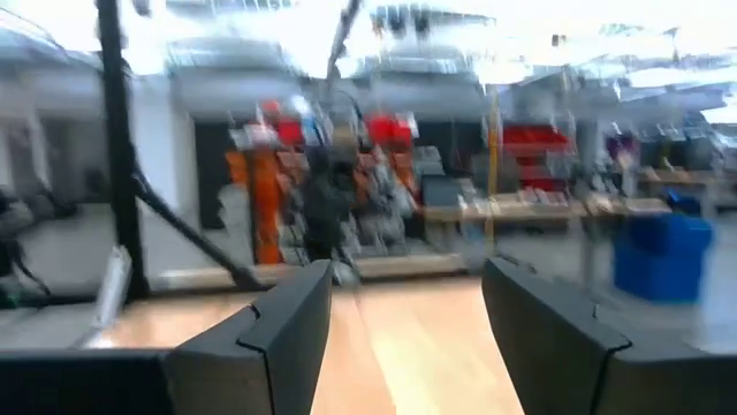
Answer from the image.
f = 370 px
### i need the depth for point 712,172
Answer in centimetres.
440.5cm

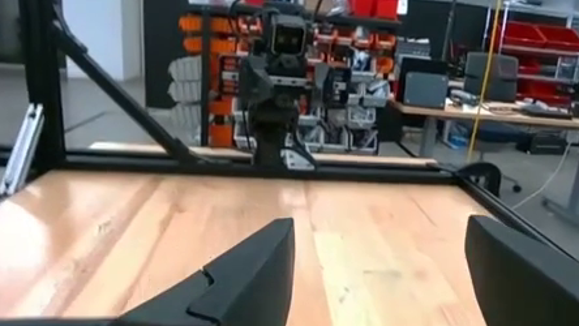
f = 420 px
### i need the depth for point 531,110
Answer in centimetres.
257.0cm

